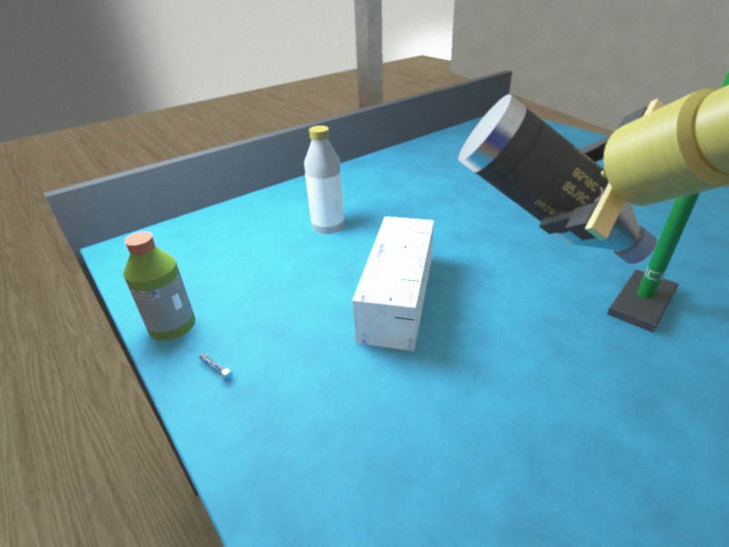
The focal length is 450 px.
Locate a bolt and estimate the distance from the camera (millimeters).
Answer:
(217,367), 523 millimeters

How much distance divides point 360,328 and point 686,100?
38.5 cm

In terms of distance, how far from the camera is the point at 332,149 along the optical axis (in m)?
0.712

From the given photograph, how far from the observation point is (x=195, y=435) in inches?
18.19

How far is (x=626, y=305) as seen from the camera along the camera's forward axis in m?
0.576

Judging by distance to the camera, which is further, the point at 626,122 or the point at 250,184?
the point at 250,184

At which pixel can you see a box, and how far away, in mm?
(394,284), 539 mm

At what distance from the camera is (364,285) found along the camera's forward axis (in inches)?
21.26

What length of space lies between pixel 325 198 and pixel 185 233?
267 millimetres

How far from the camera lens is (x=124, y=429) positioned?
1423 millimetres

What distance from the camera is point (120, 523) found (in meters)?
1.187

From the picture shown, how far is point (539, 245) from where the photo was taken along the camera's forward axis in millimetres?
724

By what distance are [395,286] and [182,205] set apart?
509 mm

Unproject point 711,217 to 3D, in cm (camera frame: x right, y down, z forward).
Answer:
(60.0, -9.7, 77.5)

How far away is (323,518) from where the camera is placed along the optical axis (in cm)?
39.0

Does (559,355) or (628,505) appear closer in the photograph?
(628,505)

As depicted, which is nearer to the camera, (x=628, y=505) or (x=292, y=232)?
(x=628, y=505)

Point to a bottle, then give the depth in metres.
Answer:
[547, 175], 0.335 metres

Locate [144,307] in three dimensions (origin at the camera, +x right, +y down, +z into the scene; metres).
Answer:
(-0.268, 0.042, 0.546)

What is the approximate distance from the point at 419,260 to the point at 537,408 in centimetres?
22.2
